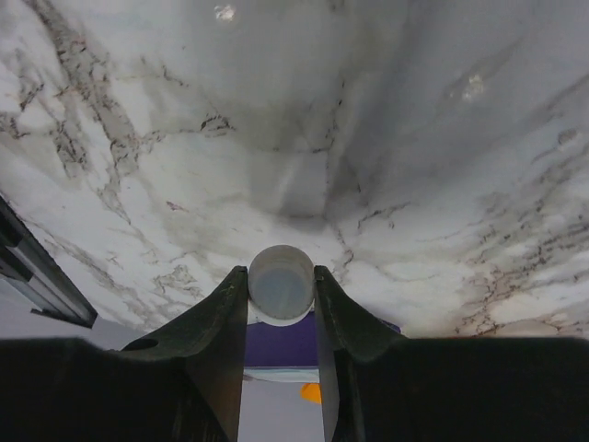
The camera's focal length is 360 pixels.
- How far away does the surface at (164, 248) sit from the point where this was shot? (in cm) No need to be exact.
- 23 cm
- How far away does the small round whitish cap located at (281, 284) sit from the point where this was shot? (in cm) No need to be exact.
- 14 cm
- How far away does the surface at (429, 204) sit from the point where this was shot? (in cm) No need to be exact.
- 13 cm
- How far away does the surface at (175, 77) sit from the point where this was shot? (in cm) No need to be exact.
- 11 cm
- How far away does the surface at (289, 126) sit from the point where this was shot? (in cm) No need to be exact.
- 11 cm
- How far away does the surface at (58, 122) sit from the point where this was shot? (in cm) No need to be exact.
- 14 cm
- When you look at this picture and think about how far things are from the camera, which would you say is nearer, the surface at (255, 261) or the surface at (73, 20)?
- the surface at (73, 20)
